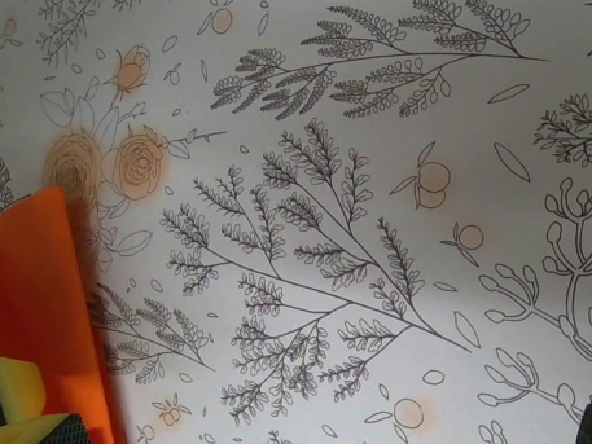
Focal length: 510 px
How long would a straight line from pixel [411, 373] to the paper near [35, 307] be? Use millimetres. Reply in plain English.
169 mm or so.
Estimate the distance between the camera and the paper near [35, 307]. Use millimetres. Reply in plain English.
Looks like 227 mm.
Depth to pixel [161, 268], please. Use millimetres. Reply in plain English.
Looks like 198 mm.
